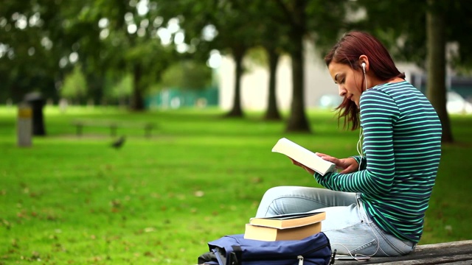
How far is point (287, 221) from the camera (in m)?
3.43
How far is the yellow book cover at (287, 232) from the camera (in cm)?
342.8
